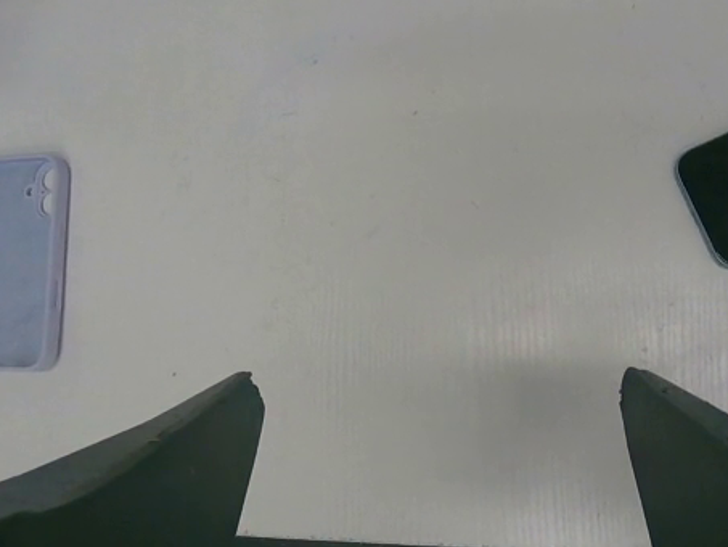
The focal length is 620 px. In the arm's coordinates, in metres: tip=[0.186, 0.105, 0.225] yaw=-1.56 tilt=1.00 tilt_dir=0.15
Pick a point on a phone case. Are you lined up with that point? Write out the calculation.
Phone case: pixel (20, 193)
Where the gripper would land if lowered straight down: (523, 375)
Offset right in the image ≈ -0.364 m
Offset up in the image ≈ 0.133 m
Image right, in the arm's axes = (cos(yaw), sin(yaw)) = (cos(-1.56), sin(-1.56)) = (0.011, -1.000)
Image up, in the arm's axes = (-sin(yaw), cos(yaw)) = (1.000, 0.011)
Move = offset right · image right + offset up · image up = -0.364 · (0.011, -1.000) + 0.133 · (1.000, 0.011) = (0.129, 0.365) m
Target = tip + move = (0.186, 0.105) + (0.129, 0.365) = (0.315, 0.470) m
Distance to move = √(0.129² + 0.365²) = 0.387 m
Lined up (within 0.02 m)? 0.387 ≥ 0.02, so no
